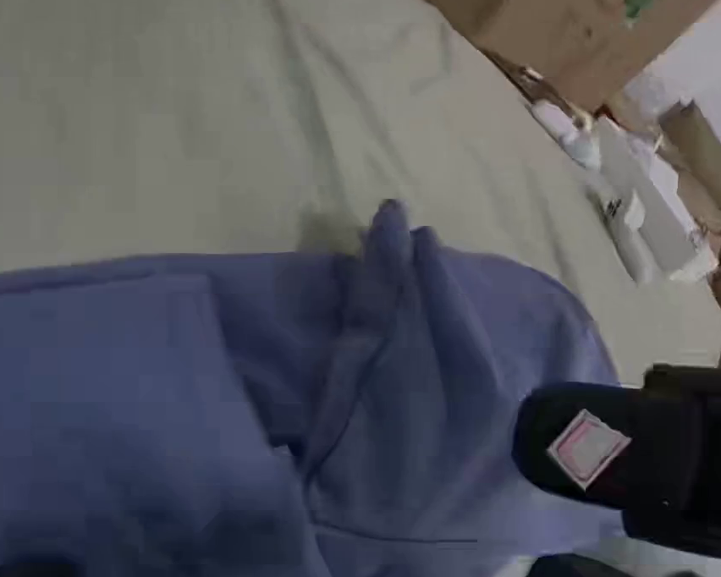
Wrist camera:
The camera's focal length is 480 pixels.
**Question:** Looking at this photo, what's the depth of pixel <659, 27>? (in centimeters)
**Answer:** 81.2 centimeters

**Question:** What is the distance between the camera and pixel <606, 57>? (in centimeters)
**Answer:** 86.4 centimeters

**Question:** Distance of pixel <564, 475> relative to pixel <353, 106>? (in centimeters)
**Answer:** 28.2 centimeters

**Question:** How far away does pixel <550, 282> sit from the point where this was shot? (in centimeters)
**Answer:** 27.8 centimeters

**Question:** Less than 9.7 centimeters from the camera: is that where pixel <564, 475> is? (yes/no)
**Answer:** no

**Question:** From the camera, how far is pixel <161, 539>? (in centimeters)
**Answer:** 11.6 centimeters

